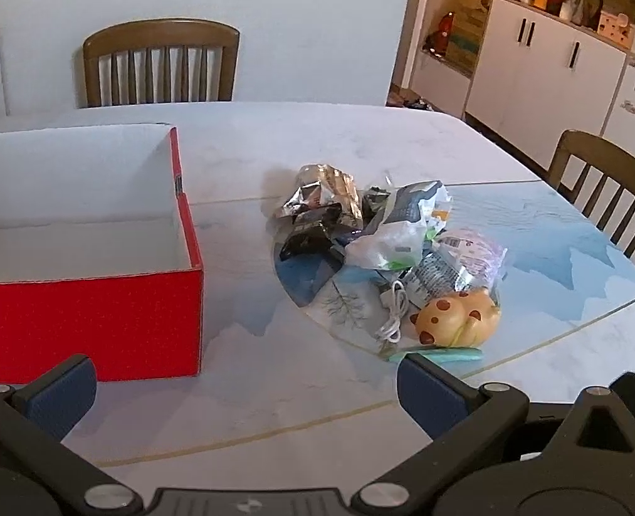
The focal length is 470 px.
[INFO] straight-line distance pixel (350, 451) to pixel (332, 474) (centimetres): 2.3
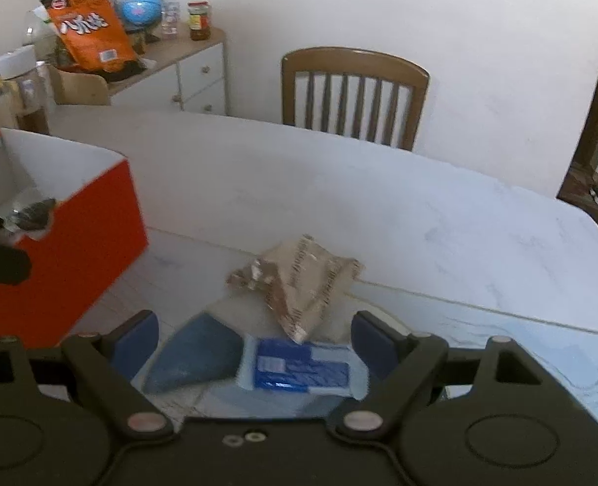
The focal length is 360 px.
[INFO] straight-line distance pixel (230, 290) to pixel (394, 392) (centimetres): 27.7
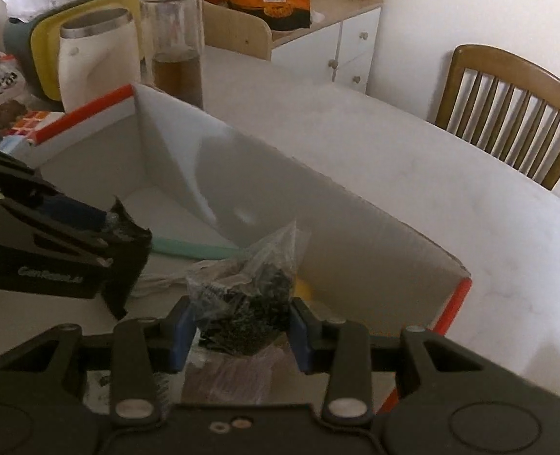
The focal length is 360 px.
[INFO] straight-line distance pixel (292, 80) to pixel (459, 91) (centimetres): 60.6
